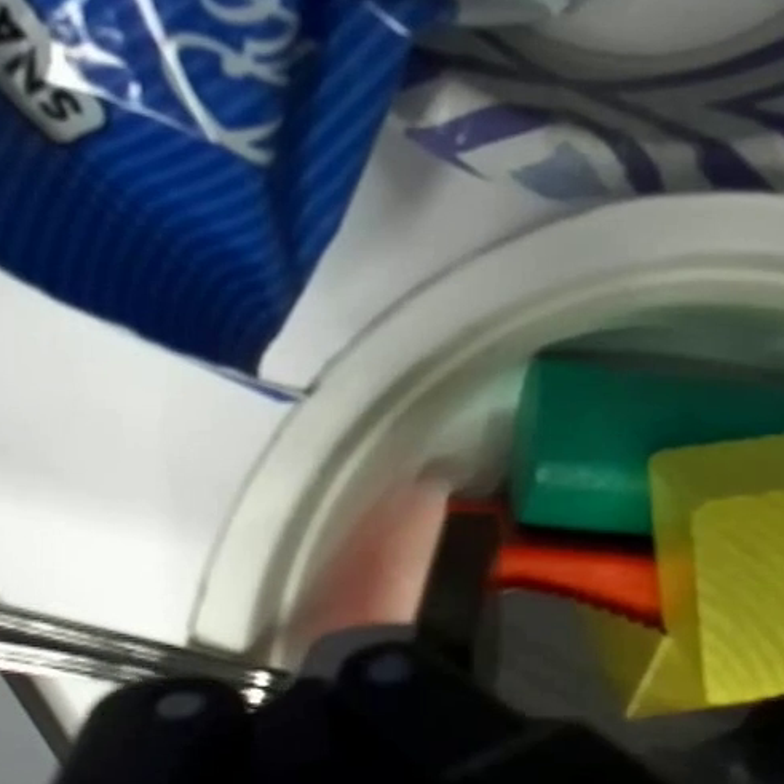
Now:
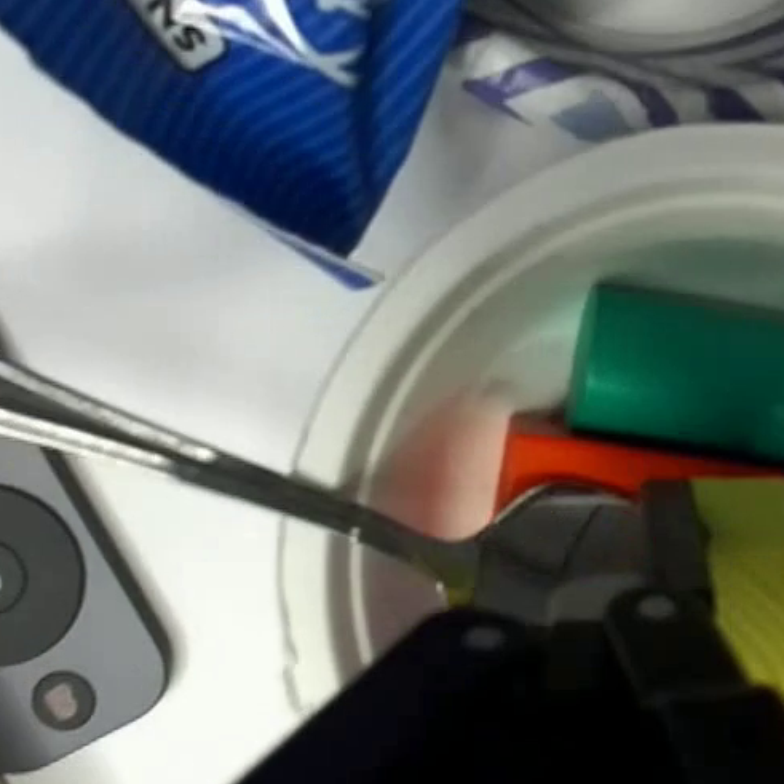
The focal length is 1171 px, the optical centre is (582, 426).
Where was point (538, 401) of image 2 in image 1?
[479, 476]
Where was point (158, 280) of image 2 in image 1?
[47, 339]
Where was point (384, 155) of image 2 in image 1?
[311, 229]
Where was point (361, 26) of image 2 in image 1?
[278, 95]
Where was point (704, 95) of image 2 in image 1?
[693, 148]
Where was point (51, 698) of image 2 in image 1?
out of view
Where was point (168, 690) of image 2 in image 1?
out of view
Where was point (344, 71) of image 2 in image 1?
[257, 148]
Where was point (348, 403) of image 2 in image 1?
[271, 525]
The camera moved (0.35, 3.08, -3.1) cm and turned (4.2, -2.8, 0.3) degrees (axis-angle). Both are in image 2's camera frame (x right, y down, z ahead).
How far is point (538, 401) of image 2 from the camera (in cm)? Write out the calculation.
In image 1: (479, 476)
Lens distortion: small
Corrected for the turn = (479, 476) rotated by (-4.2, 2.8, -0.3) degrees = (537, 563)
Shift in y = 563 - 401 = 162 px
Pixels from centre = 563 - 426 = 137 px
Depth = (focal length * move down - pixels from centre * move ahead) / shift = (1171 * 3.08 - 137 * (-3.1)) / 162 = (3606.68 - (-424.7)) / 162 = 4031.38 / 162 = 24.9 cm
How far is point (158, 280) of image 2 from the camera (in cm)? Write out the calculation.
In image 1: (47, 339)
Lens distortion: small
Corrected for the turn = (47, 339) rotated by (-4.2, 2.8, -0.3) degrees = (116, 429)
Shift in y = 429 - 280 = 149 px
Pixels from centre = 429 - 426 = 3 px
Depth = (focal length * move down - pixels from centre * move ahead) / shift = (1171 * 3.08 - 3 * (-3.1)) / 149 = (3606.68 - (-9.3)) / 149 = 3615.98 / 149 = 24.3 cm
